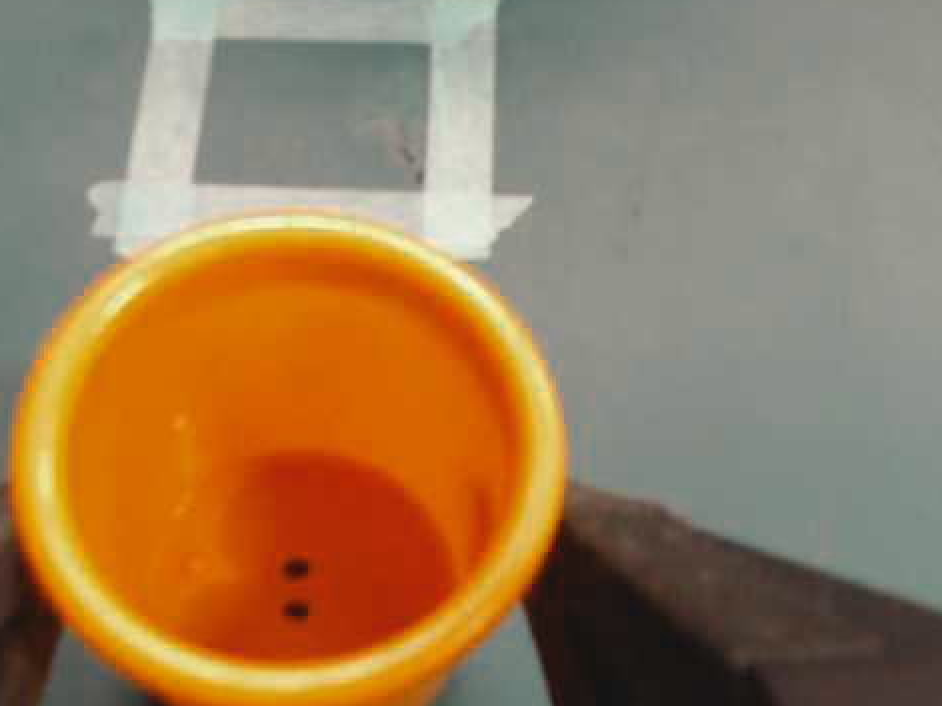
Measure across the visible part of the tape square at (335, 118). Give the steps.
Physical size ~ 6.1 cm
Edges: (137, 116), (493, 120)
Apparent size = sqrt((493 - 137)**2 + (120 - 116)**2) = 356 px
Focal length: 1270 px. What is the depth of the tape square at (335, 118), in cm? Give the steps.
Depth = focal length * physical size / apparent size = 1270 * 6.1 / 356 = 21.8 cm
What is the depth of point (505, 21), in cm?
22.8
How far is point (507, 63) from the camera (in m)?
0.223
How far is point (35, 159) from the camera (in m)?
0.215
